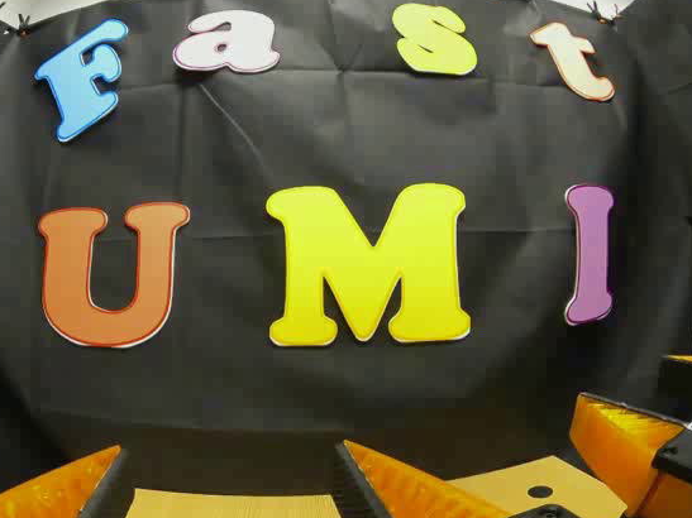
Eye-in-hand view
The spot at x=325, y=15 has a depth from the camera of 76.2 cm.
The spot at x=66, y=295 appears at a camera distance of 56.8 cm.
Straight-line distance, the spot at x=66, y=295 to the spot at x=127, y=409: 25.3 cm.
